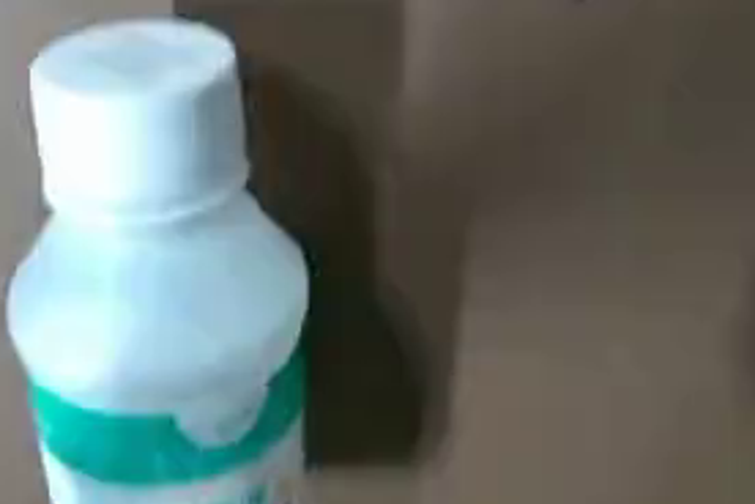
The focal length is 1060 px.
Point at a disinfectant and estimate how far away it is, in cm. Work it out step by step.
Position in the image: (165, 357)
Edge pixels: (12, 340), (302, 336)
Size in the image = √((302 - 12)² + (340 - 336)²) = 290 px
True size ≈ 4.3 cm
Depth = focal length · true size / size in the image = 1060 · 4.3 / 290 = 15.7 cm
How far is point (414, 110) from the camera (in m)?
0.17
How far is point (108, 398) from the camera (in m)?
0.15
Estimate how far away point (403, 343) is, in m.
0.19
